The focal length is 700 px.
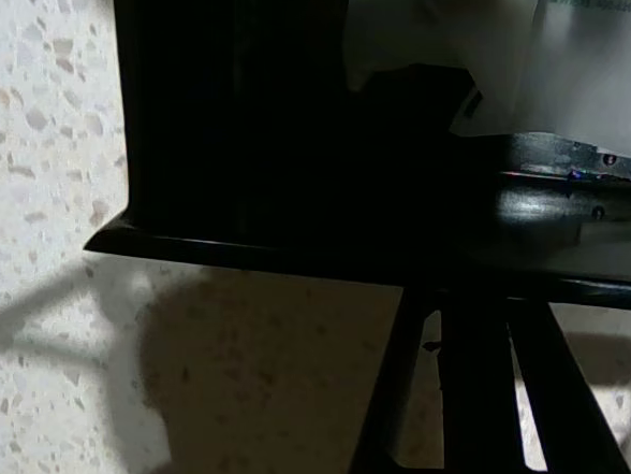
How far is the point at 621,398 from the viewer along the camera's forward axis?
0.16 meters

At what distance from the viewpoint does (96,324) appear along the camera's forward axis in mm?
176

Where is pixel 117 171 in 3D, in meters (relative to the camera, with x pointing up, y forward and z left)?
(0.014, 0.161, 0.042)

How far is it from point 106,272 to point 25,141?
1.30 inches

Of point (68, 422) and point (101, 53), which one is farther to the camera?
point (68, 422)

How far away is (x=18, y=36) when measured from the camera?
0.15 metres

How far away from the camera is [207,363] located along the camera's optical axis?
0.571ft

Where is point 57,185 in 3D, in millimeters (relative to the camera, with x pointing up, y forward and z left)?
(11, 165, 56)

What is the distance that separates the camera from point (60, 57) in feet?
0.51

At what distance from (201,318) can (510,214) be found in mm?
81

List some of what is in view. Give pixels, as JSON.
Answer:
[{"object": "sachets", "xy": [612, 23]}]

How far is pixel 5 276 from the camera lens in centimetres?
17.5

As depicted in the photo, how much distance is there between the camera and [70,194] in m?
0.17

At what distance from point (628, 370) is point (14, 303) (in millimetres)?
148

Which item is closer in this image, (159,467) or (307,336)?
(307,336)

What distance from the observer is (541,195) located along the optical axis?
130 millimetres

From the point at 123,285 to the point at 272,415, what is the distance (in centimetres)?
4.8

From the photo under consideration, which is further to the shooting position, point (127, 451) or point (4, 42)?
point (127, 451)
